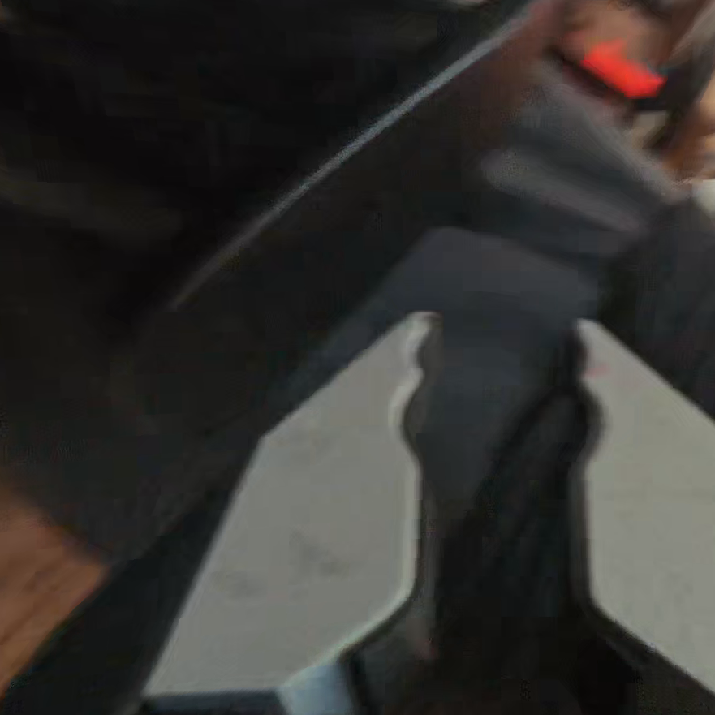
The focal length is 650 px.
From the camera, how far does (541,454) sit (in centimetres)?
24.6

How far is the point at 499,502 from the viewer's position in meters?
0.245

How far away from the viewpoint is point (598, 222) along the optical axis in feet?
1.104

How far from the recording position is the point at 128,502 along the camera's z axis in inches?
10.89

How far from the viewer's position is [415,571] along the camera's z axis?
7.6cm

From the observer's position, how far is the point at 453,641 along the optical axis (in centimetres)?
24.7

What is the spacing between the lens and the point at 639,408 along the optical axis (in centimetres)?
9.5

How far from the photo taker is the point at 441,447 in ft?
0.830

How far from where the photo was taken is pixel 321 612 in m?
0.073
